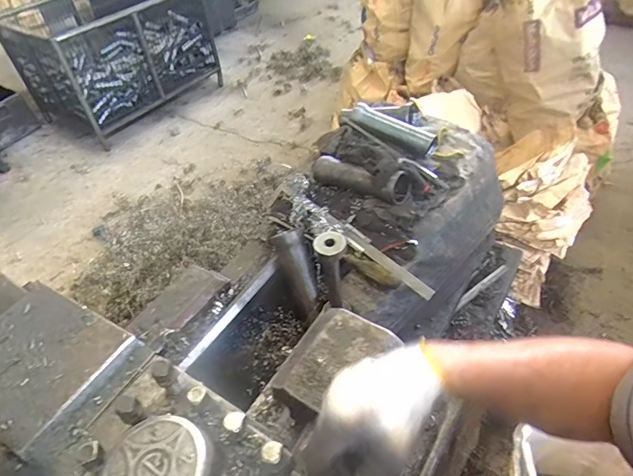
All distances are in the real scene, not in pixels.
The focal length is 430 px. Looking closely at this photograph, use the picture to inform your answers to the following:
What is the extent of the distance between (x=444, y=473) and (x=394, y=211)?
0.916 meters

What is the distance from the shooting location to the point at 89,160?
2501mm

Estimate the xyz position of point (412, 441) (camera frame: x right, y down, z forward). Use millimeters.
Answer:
(75, 159, 335)

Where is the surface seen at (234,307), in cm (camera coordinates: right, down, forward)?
(-14.2, 12.0, 74.3)

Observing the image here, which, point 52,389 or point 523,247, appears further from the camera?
point 523,247

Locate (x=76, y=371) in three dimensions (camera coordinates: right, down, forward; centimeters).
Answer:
(-32.4, 18.0, 57.8)

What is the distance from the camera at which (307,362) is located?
52.1 centimetres

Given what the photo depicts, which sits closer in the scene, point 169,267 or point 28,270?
point 169,267

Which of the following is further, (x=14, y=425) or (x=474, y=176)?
(x=474, y=176)

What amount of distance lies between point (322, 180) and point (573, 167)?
3.094 ft

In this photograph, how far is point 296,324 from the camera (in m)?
0.806

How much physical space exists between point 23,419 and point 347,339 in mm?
416

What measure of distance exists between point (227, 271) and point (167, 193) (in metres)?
1.497

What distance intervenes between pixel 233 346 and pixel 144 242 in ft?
3.896

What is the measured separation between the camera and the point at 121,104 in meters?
2.493

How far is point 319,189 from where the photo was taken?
0.859 meters

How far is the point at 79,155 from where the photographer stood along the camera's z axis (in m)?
2.521

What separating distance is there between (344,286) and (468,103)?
3.868ft

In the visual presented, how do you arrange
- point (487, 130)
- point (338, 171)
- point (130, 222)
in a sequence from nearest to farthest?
1. point (338, 171)
2. point (487, 130)
3. point (130, 222)

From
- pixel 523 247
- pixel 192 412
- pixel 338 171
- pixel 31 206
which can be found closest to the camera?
pixel 192 412

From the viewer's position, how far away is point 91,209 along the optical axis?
7.299 ft

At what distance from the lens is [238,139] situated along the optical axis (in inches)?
98.97

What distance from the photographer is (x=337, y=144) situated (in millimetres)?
918
